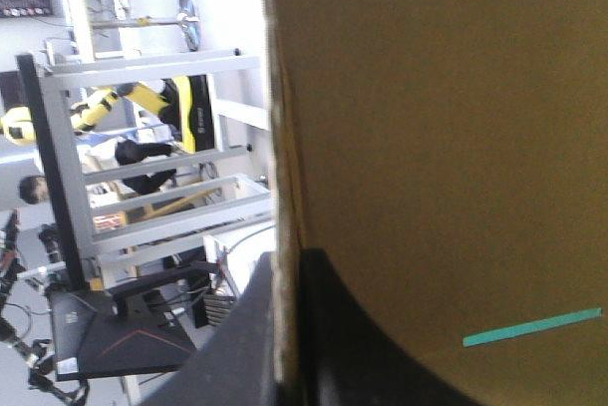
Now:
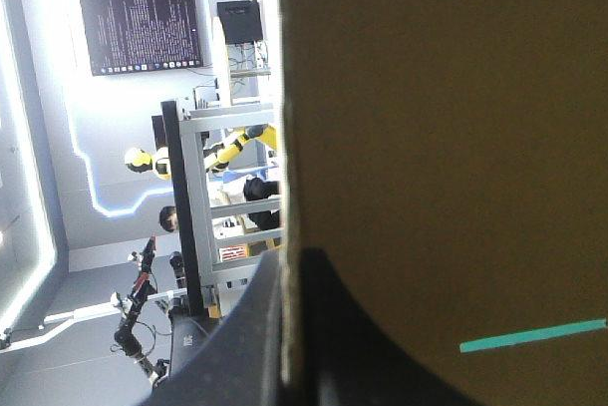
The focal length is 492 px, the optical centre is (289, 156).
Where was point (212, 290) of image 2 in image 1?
[93, 262]
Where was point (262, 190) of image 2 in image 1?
[136, 152]
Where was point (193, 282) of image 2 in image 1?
[72, 256]
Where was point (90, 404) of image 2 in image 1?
out of view
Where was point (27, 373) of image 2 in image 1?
out of view
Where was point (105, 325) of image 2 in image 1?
out of view
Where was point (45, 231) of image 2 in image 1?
out of view
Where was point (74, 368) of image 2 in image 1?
out of view
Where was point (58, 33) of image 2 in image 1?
out of view
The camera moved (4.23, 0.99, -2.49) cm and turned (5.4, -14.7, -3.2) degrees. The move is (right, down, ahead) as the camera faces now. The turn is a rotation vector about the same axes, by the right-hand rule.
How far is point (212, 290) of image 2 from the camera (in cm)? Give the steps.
Same point in image 1: (93, 262)
Lens distortion: small
With the camera's turn undone = (93, 262) rotated by (-5.4, 14.7, 3.2) degrees = (219, 296)
Disparity in x = 219 - 212 = 7 px, too small to triangulate
Depth: about 214.7 cm
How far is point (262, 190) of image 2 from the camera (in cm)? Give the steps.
Same point in image 1: (136, 152)
Lens distortion: small
With the camera's turn undone = (136, 152) rotated by (-5.4, 14.7, 3.2) degrees = (266, 193)
Disparity in x = 266 - 262 = 4 px, too small to triangulate
Depth: about 387.4 cm
